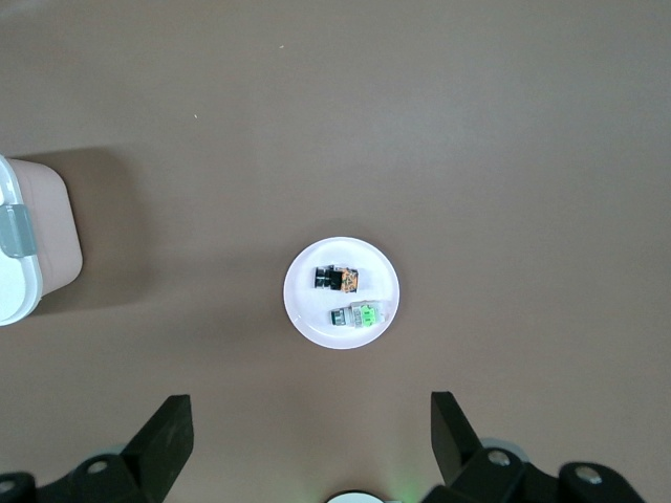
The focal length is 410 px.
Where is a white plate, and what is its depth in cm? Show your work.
Position in the image: (310, 314)
Opposite edges: (283, 293), (399, 293)
Apparent span = 399 - 283 = 116 px
Actual span ~ 18.7 cm
Distance = focal length * actual span / apparent span = 410 * 18.7 / 116 = 66.1 cm
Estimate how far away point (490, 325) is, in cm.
66.8
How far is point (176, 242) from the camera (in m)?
0.66
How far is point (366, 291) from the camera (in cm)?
65.7
